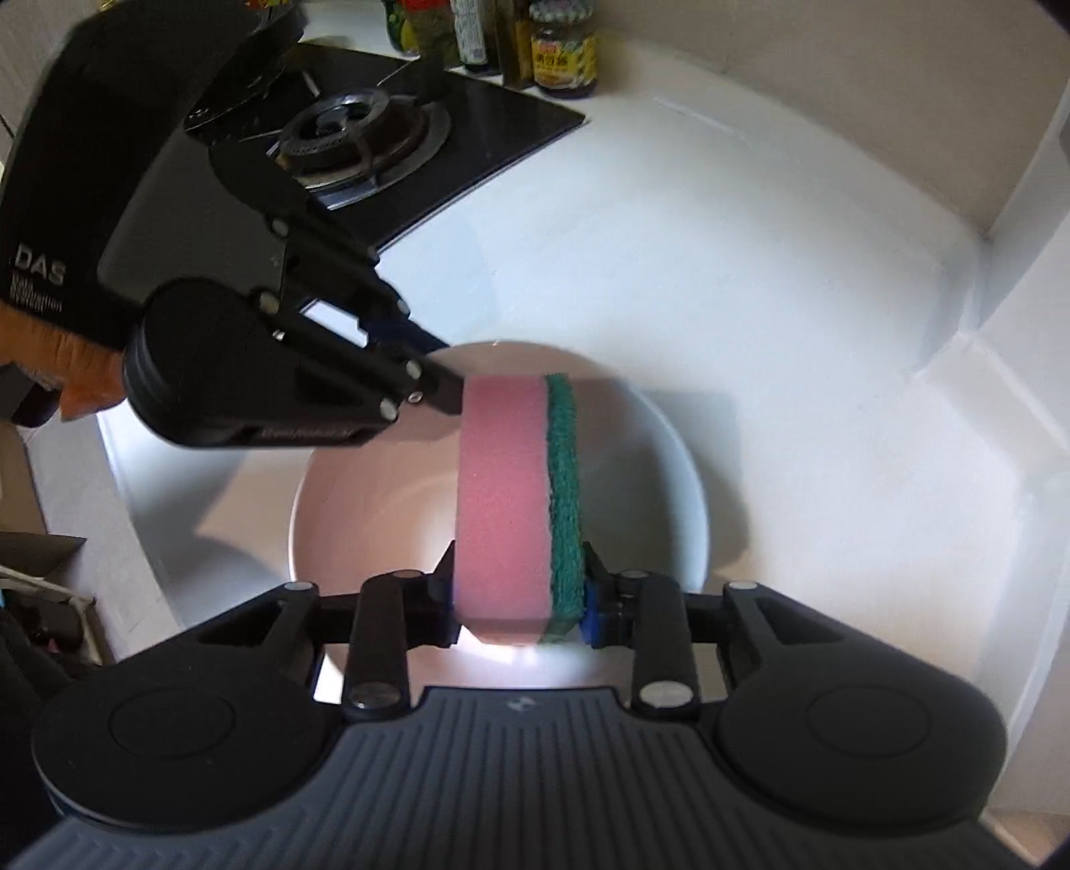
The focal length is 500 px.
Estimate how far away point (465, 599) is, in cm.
9.5
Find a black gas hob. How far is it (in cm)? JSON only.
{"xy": [325, 119], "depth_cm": 41.4}
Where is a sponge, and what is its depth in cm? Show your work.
Position in the image: (518, 557)
Opposite edges: (457, 510), (578, 508)
Apparent span = sqrt((578 - 457)^2 + (510 - 508)^2) = 121 px
Actual span: about 2.5 cm
Depth = focal length * actual span / apparent span = 500 * 2.5 / 121 = 10.3 cm
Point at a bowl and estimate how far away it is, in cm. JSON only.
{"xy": [373, 508], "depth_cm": 24.1}
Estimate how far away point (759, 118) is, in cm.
34.9
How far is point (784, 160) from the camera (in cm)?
36.5
